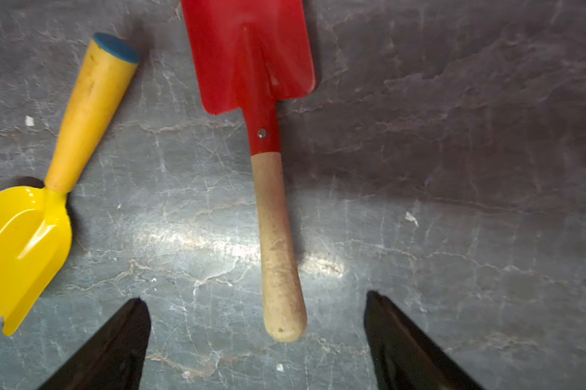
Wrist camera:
how far ahead of the gripper tips is the scoop located at [6, 255] along its axis
I need it in centimeters.
=> 8.5 centimeters
to reach the scoop located at [6, 255] do the jaws go right? (Y/N)
=> N
